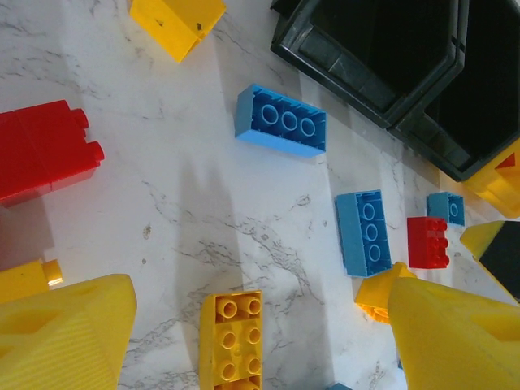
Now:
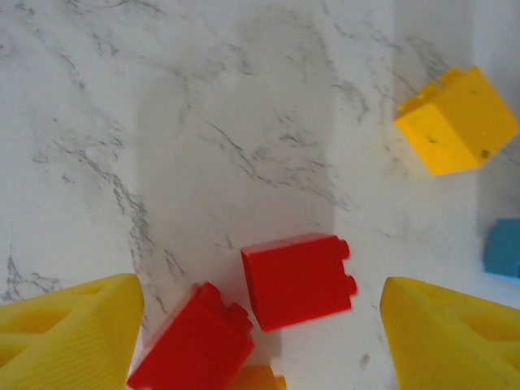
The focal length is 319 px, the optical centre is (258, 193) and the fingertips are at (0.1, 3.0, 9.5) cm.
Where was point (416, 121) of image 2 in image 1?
[142, 6]
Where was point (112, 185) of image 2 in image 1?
out of view
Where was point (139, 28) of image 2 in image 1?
out of view
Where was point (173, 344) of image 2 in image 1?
out of view
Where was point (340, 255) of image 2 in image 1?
[78, 124]
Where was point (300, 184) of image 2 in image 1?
[34, 74]
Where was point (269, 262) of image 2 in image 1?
out of view
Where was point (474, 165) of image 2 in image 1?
[195, 40]
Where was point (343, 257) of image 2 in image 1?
[83, 125]
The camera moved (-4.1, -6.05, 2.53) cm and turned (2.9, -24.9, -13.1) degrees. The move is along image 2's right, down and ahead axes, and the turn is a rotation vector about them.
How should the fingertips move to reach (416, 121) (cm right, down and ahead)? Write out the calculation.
Same point in image 1: (142, 6)
Lens distortion: small
Corrected for the turn = (142, 6) rotated by (-2.9, 24.9, 13.1) degrees = (326, 28)
Disparity in y = 28 - 121 = -93 px
Pixels from centre = 28 - 193 = -165 px
Depth = (focal length * move down - pixels from centre * move ahead) / disparity = (319 * (-6.05) - (-165) * 2.53) / (-93) = (-1929.95 - (-417.45)) / (-93) = -1512.5 / (-93) = 16.3 cm
Right of the camera = (x - centre x) * depth / focal length = (416 - 258) * 16.3 / 319 = 8.1 cm
Down from the camera = (y - centre y) * depth / focal length = (121 - 193) * 16.3 / 319 = -3.7 cm
Offset = (right, down, depth) - fingertips = (8.1, -3.7, 16.3) - (0.1, 3.0, 9.5) = (8.0, -6.7, 6.8) cm
If I closed now, would that point be between the fingertips? no
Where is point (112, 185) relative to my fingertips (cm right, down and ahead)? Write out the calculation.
Same point in image 1: out of view, so can't triangulate
Depth by eye ≈ 14.9 cm
Right of the camera = (x - centre x) * depth / focal length = (112 - 258) * 14.9 / 319 = -6.8 cm
Down from the camera = (y - centre y) * depth / focal length = (185 - 193) * 14.9 / 319 = -0.4 cm
Offset = (right, down, depth) - fingertips = (-6.8, -0.4, 14.9) - (0.1, 3.0, 9.5) = (-6.9, -3.4, 5.4) cm
If I closed now, would that point be between the fingertips? no
